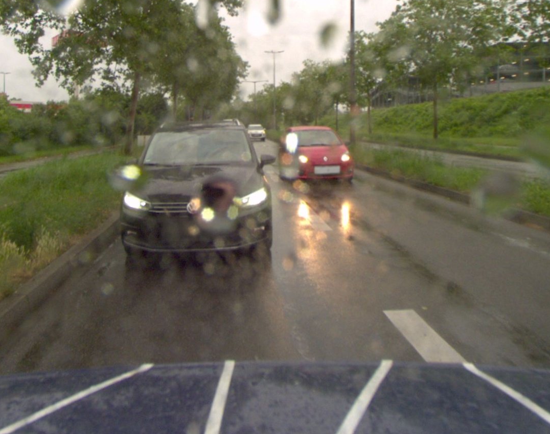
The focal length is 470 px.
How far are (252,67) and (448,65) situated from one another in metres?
22.2

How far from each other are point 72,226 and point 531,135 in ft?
140

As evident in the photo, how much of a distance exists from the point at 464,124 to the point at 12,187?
5352 cm

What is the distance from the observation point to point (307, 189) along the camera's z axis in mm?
12012

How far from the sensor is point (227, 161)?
7104 millimetres

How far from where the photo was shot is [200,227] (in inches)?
198

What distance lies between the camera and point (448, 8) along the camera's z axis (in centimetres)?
3099

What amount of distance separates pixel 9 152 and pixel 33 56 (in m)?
7.39

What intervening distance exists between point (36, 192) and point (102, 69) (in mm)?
9855

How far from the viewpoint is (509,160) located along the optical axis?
21.4 meters

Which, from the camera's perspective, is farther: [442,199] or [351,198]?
[351,198]

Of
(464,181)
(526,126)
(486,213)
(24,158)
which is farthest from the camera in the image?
(526,126)

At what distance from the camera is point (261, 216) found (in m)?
5.32

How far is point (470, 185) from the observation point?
10.1 m

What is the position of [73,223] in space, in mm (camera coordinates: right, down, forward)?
(-3140, 111, 7069)

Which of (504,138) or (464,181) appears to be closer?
(464,181)

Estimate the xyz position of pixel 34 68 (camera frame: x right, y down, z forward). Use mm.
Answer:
(-9156, -5528, 16158)

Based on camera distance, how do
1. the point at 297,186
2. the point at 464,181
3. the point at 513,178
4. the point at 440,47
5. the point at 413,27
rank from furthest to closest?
1. the point at 413,27
2. the point at 440,47
3. the point at 297,186
4. the point at 464,181
5. the point at 513,178

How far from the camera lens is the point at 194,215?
498 cm

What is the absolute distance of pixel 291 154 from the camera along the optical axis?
40.9 feet

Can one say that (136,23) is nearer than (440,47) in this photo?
Yes

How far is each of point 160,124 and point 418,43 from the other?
43.3 meters

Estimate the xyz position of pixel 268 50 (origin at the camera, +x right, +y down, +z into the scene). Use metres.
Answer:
(-0.91, -19.19, 51.78)
